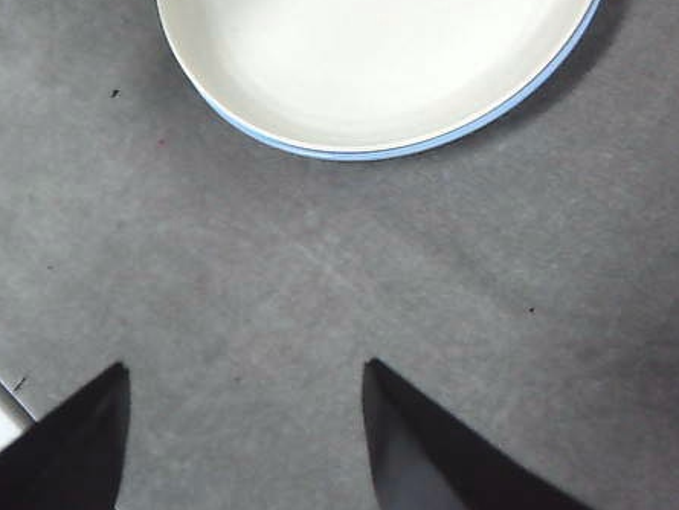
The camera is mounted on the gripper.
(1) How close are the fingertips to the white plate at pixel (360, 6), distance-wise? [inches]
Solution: 10in
